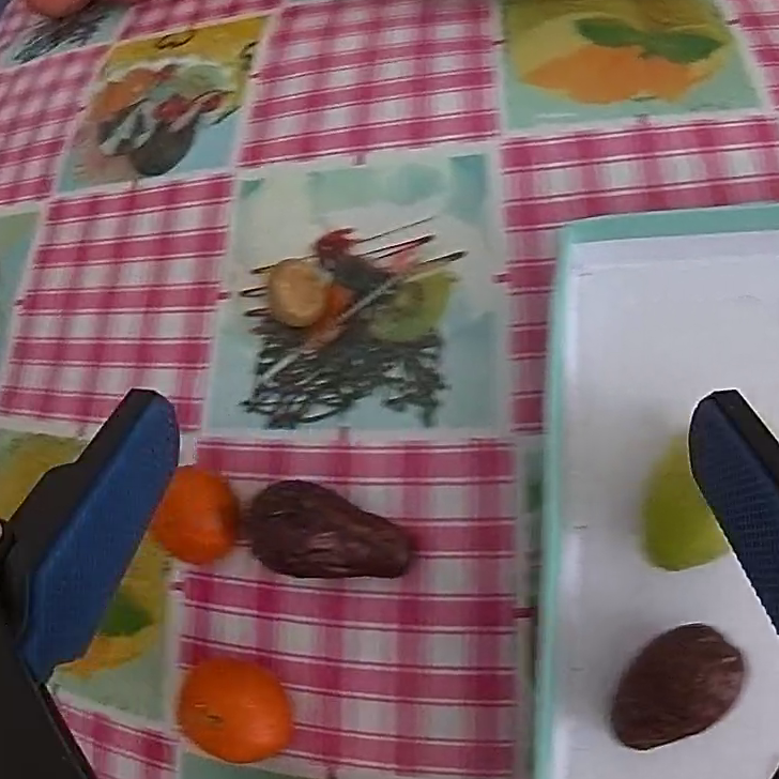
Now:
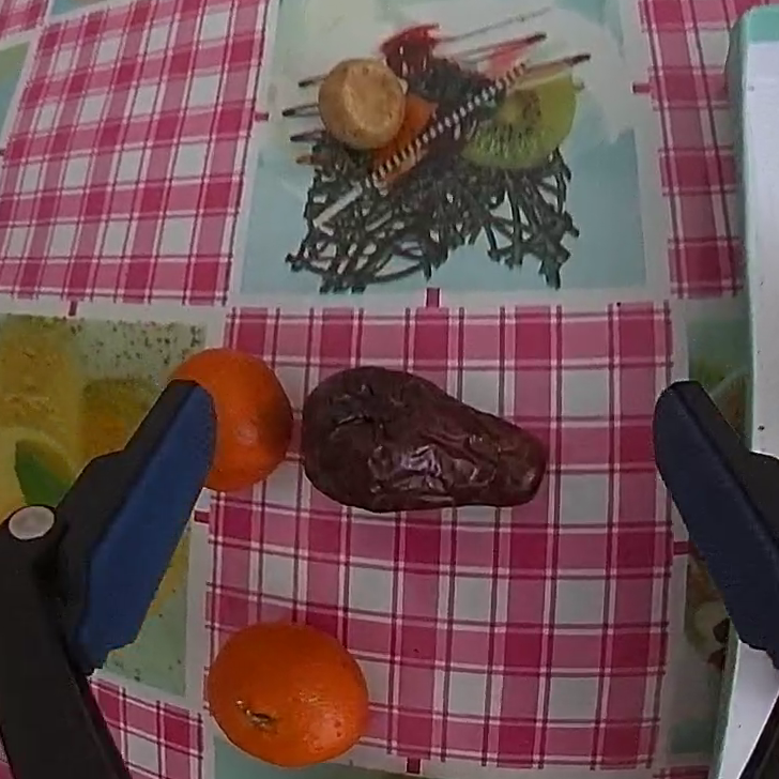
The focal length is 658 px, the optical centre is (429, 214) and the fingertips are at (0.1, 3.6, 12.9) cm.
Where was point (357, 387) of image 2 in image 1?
[285, 492]
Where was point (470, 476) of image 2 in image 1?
[361, 555]
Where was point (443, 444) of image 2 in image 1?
[342, 532]
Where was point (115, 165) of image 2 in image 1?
[113, 323]
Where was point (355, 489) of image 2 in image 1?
[280, 560]
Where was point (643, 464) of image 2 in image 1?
[490, 553]
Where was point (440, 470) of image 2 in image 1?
[340, 549]
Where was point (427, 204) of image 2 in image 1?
[341, 367]
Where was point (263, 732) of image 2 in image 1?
[211, 729]
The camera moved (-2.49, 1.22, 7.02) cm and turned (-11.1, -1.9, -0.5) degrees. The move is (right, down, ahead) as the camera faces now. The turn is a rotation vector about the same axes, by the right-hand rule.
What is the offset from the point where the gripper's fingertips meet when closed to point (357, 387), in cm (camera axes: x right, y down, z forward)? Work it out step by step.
Match in image 1: (285, 492)
Lens distortion: too large to triangulate
Depth by eye ~ 14.1 cm
Right of the camera = (x - centre x) * depth / focal length = (357 - 429) * 14.1 / 658 = -1.5 cm
Down from the camera = (y - centre y) * depth / focal length = (387 - 214) * 14.1 / 658 = 3.7 cm
Offset = (right, down, depth) - fingertips = (-1.5, 3.7, 14.1) - (0.1, 3.6, 12.9) = (-1.6, 0.1, 1.2) cm
If I closed now, would that point be between the fingertips? maybe
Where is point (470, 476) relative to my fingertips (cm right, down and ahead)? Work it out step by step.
Match in image 1: (361, 555)
Lens distortion: too large to triangulate
Depth by eye ~ 13.4 cm
Right of the camera ~ 0.9 cm
Down from the camera ~ 5.7 cm
Offset = (right, down, depth) - fingertips = (0.9, 5.7, 13.4) - (0.1, 3.6, 12.9) = (0.8, 2.1, 0.5) cm
If I closed now, would that point be between the fingertips? no
